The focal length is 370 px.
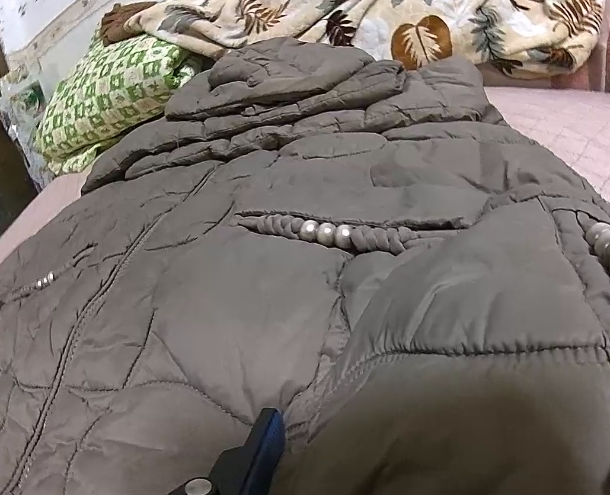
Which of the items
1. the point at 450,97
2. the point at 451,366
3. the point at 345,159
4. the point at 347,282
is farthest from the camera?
the point at 450,97

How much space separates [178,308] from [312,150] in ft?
0.576

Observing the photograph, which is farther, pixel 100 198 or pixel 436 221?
pixel 100 198

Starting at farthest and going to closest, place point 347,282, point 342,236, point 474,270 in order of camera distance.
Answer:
point 342,236
point 347,282
point 474,270

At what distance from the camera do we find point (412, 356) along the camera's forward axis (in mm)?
87

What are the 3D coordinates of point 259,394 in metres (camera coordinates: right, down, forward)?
(-0.015, 0.045, 0.107)

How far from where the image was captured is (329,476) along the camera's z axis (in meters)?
0.072

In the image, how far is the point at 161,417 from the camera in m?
0.108

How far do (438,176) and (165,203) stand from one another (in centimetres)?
20.9

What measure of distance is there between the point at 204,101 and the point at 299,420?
0.375m

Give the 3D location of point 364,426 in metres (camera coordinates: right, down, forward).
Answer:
(0.013, 0.041, 0.076)

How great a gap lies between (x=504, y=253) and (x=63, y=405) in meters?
0.187

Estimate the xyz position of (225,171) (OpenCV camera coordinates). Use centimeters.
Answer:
(-6.9, -6.7, 30.7)

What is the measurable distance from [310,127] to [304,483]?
31.1 cm

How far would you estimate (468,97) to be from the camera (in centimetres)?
30.5

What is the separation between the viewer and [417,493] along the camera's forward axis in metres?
0.060

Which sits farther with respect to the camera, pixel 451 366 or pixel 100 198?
pixel 100 198

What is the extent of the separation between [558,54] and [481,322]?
643 millimetres

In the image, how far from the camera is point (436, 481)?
59mm

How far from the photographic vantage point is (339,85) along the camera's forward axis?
34.3cm

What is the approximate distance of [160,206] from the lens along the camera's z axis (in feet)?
0.918

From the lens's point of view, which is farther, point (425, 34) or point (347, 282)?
point (425, 34)

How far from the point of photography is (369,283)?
0.133 meters
